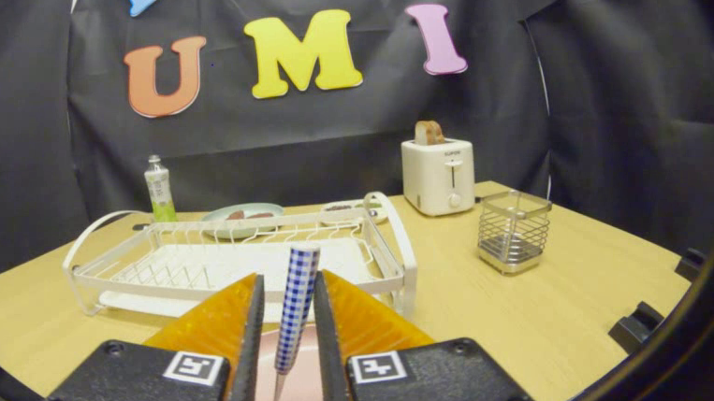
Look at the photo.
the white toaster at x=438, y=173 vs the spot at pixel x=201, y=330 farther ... the white toaster at x=438, y=173
